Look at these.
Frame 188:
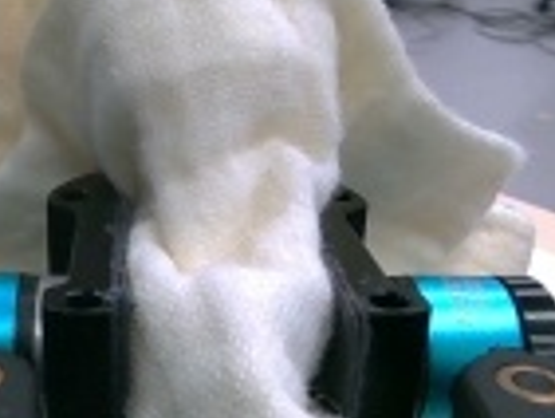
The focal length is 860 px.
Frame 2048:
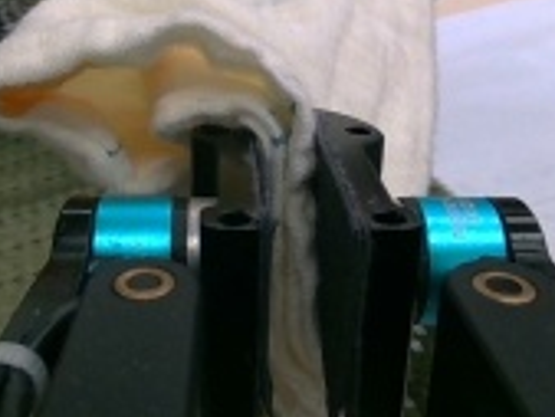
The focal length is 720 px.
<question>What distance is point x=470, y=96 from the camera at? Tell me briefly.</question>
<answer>Maybe 51.8 centimeters.</answer>
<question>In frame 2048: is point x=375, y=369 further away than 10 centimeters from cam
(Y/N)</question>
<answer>N</answer>
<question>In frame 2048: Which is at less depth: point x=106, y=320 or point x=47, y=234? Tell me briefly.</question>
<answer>Pretty sure it's point x=106, y=320.</answer>
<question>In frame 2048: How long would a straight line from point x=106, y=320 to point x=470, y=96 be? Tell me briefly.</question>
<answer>~48.7 centimeters</answer>
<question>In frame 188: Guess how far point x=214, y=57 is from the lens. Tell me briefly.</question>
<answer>Around 11.0 centimeters.</answer>
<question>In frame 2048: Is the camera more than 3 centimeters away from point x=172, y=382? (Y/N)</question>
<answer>Y</answer>
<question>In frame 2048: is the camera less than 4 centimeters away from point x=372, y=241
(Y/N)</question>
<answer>N</answer>
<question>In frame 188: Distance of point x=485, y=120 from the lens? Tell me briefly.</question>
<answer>Looks like 263.6 centimeters.</answer>
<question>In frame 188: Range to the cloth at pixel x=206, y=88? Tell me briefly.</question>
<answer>10.7 centimeters or so.</answer>
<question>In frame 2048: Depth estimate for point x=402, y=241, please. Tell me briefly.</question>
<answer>The camera is 7.9 centimeters from point x=402, y=241.</answer>
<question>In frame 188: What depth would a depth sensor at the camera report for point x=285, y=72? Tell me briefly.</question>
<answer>11.3 centimeters.</answer>
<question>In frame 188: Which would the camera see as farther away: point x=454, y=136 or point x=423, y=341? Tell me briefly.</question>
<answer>The farther one is point x=454, y=136.</answer>
